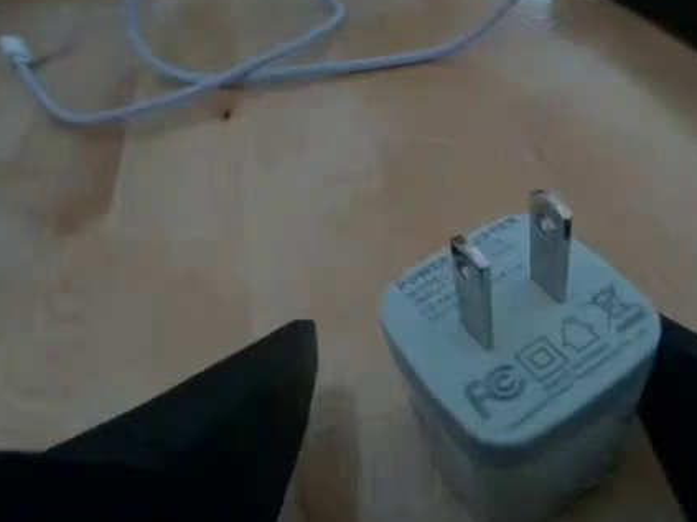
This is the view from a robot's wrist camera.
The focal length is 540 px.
<question>Is pixel (x=22, y=205) nearer to the camera than pixel (x=656, y=150), or the other way round?
A: pixel (x=656, y=150)
B: pixel (x=22, y=205)</question>
<answer>A</answer>
<question>Estimate how far pixel (x=656, y=150) lies from pixel (x=562, y=315) in the physical scene.
A: 10 centimeters
B: 19 centimeters</question>
<answer>A</answer>
<question>What is the distance between the camera and pixel (x=562, y=315)?
A: 5 centimeters
B: 7 centimeters
C: 10 centimeters</question>
<answer>B</answer>
<question>Determine whether pixel (x=636, y=170) is positioned farther from the camera than pixel (x=481, y=132).
A: Yes
B: No</question>
<answer>B</answer>
